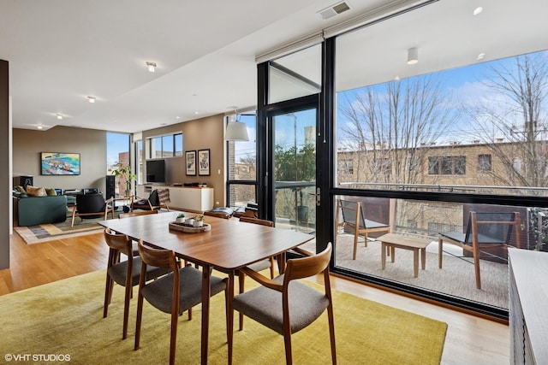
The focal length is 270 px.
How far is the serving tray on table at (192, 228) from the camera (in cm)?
214.3
